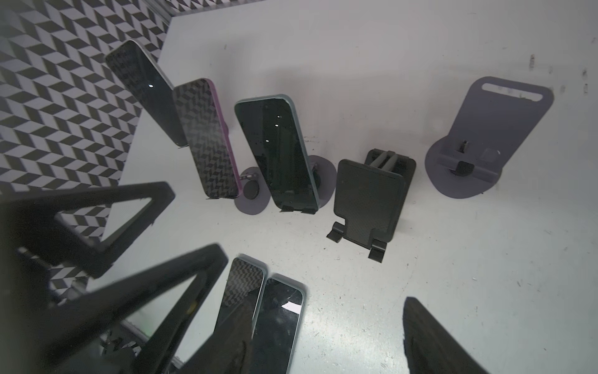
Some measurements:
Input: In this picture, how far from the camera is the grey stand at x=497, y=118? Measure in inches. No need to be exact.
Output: The camera is 7 in from the grey stand at x=497, y=118.
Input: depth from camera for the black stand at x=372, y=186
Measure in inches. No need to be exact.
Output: Estimated at 8 in.
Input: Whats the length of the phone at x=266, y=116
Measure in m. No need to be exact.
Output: Roughly 0.15 m at its longest.
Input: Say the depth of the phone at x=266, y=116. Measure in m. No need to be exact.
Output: 0.22 m, roughly.
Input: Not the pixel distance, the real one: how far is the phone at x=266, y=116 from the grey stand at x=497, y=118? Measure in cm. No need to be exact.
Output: approx 21 cm
